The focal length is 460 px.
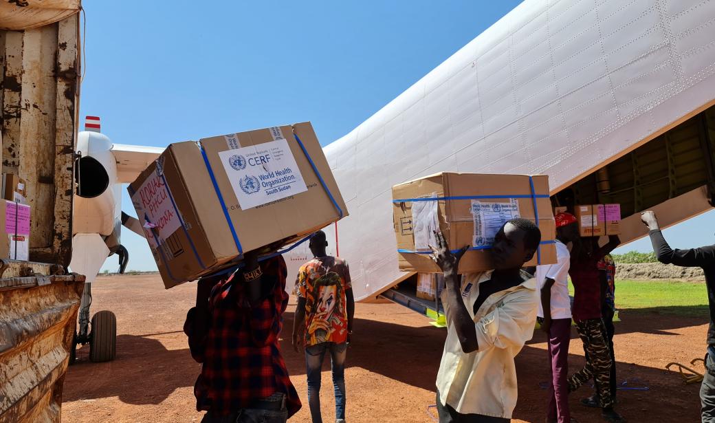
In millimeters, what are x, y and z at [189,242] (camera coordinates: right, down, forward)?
(-747, 138, 2041)

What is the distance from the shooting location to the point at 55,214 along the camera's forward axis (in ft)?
8.59

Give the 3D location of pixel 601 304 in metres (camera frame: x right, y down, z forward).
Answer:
(2.65, 1.01, 4.97)

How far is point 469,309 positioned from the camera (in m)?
2.39

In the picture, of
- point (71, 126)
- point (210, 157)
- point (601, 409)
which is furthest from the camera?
point (601, 409)

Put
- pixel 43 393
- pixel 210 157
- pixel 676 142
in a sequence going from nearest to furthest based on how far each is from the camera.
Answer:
pixel 43 393, pixel 210 157, pixel 676 142

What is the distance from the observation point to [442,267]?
228 centimetres

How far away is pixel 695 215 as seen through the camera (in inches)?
284

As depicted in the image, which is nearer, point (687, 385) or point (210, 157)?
point (210, 157)

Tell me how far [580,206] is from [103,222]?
7651mm

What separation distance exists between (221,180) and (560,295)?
334 centimetres

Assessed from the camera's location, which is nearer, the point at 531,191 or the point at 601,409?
the point at 531,191

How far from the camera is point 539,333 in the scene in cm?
1021

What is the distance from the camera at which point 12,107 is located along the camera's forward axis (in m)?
2.55

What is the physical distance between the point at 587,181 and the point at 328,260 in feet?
19.9

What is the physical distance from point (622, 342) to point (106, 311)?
364 inches

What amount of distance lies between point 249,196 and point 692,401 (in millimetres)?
5677

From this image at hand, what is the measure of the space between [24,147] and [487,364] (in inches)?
108

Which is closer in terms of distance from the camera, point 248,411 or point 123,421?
point 248,411

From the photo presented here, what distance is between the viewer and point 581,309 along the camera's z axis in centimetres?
445

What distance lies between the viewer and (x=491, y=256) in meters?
2.43

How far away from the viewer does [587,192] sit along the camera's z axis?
8.55 meters

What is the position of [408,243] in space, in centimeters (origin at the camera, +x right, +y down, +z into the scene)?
(29, 18, 268)
